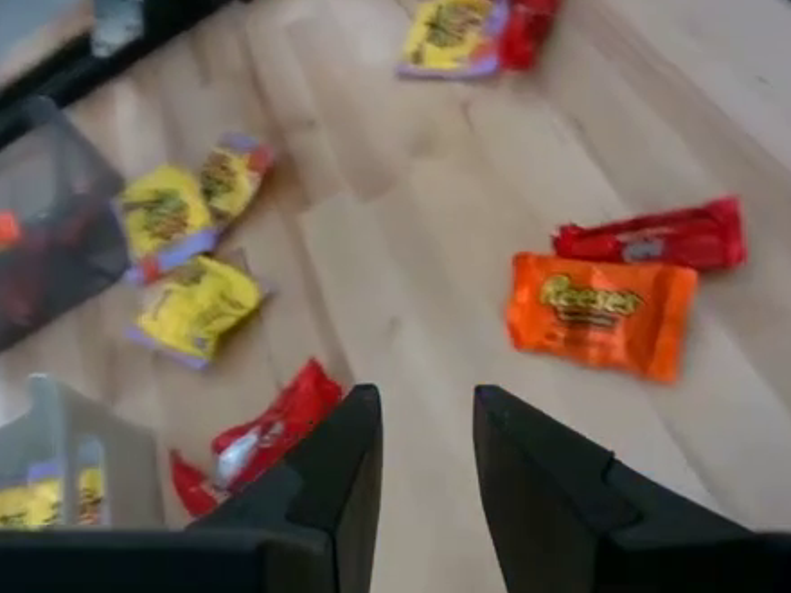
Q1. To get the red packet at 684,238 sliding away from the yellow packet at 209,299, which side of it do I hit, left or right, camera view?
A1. left

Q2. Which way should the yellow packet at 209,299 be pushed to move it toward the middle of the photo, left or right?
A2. right

